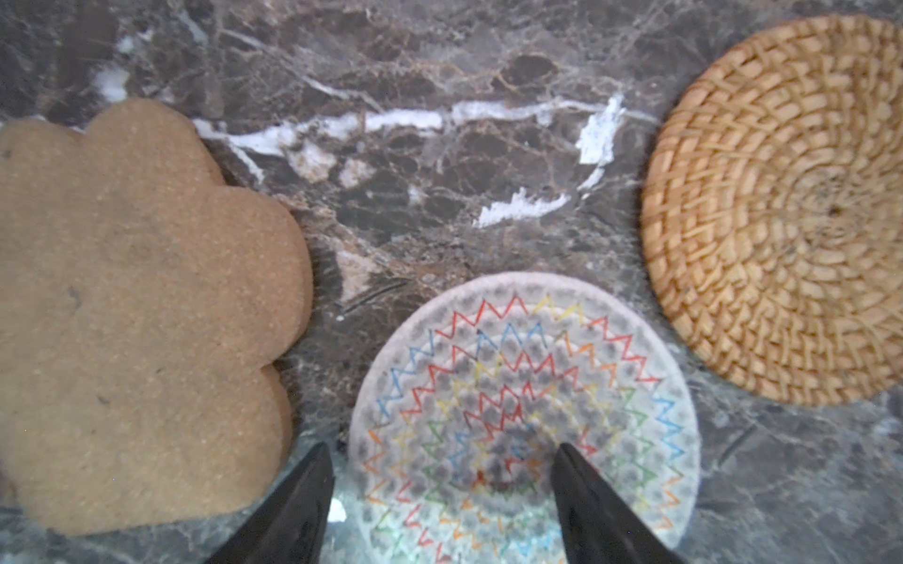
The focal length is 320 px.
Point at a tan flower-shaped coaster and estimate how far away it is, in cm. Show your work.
Pixel: (158, 286)
Endpoints: (156, 103), (156, 522)
Size in the image = 522 - 103 = 419 px
Physical size ≈ 11.9 cm
Depth = focal length * physical size / size in the image = 320 * 11.9 / 419 = 9.1 cm
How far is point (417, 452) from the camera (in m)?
0.093
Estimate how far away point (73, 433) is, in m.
0.097
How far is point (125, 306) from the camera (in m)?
0.095
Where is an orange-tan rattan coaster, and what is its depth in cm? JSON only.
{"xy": [772, 194], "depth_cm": 9.4}
